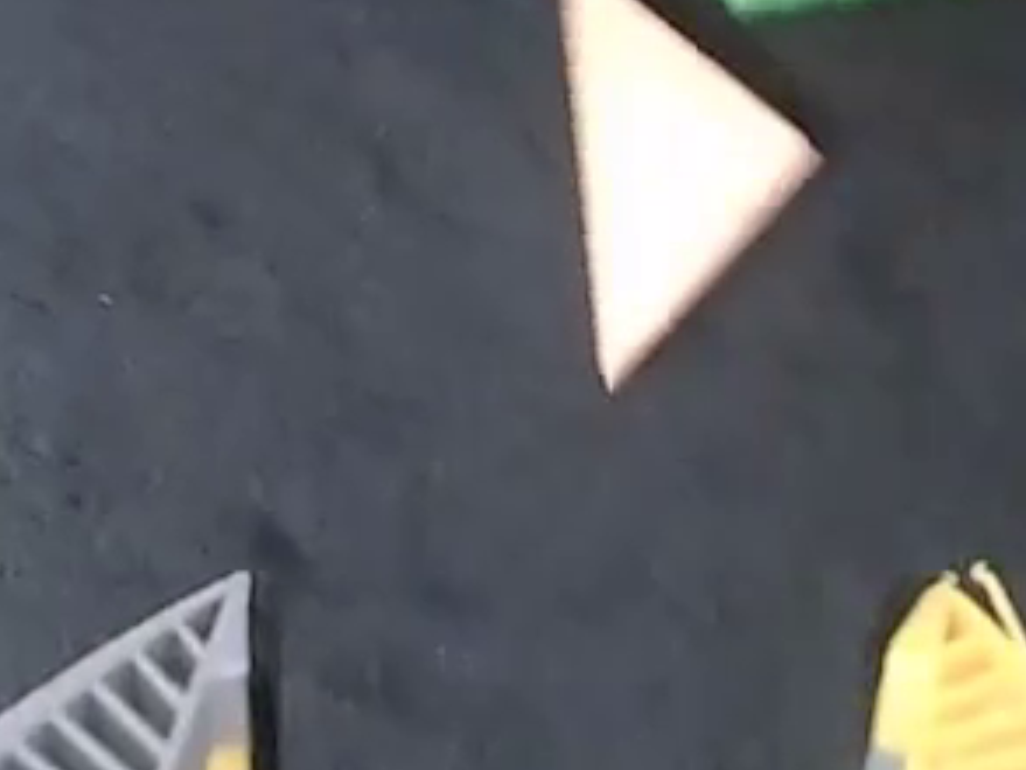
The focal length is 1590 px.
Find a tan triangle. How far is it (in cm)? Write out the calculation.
Position in the image: (688, 166)
Opposite edges: (579, 165), (806, 141)
Size in the image = √((806 − 579)² + (165 − 141)²) = 228 px
Real size ≈ 2.6 cm
Depth = focal length × real size ÷ size in the image = 1590 × 2.6 ÷ 228 = 18.1 cm
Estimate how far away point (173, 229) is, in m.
0.207
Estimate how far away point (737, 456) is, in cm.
18.8
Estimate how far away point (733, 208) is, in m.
0.181
